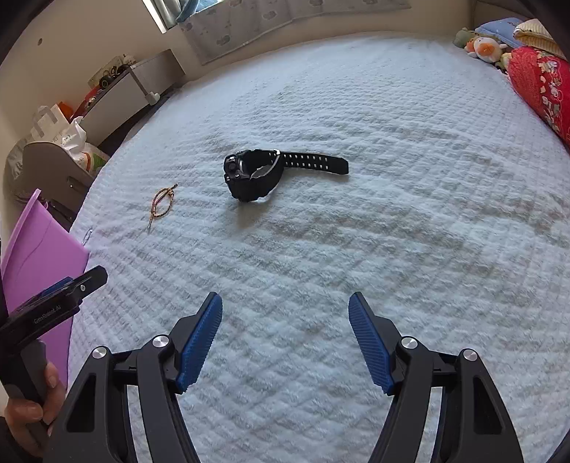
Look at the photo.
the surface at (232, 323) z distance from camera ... 174 mm
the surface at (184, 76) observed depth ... 950 mm
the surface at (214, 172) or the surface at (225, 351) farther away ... the surface at (214, 172)
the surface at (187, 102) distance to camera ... 673 mm
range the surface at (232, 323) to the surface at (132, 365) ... 119 mm
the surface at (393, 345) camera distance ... 71 mm
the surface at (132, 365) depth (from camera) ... 59 mm
